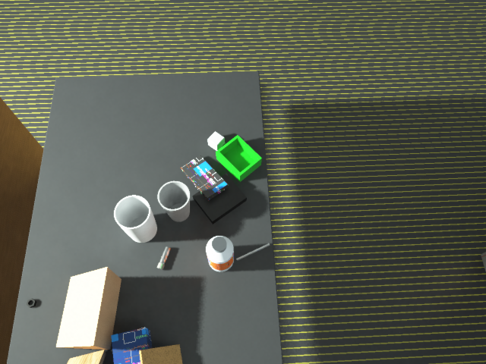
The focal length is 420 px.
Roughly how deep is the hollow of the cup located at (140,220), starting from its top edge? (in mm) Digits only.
108
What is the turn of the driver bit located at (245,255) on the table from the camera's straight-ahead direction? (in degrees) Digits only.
63
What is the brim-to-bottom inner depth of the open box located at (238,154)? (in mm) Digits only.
30
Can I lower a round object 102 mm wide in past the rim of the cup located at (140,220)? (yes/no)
no
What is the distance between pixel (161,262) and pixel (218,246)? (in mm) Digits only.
166
